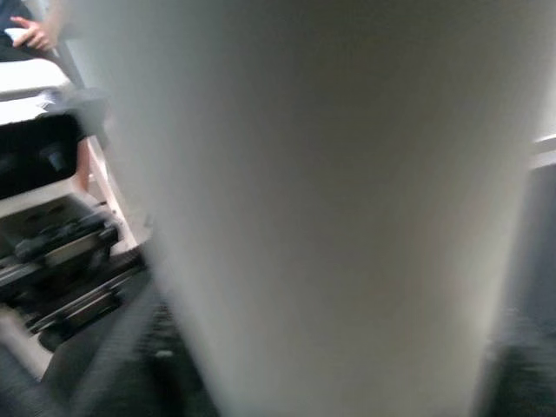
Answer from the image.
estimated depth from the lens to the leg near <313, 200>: 5 cm
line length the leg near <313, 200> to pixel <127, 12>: 3 cm
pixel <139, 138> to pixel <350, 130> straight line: 3 cm
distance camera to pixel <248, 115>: 4 cm
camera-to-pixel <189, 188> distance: 5 cm
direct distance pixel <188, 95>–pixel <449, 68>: 3 cm
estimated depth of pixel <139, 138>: 5 cm
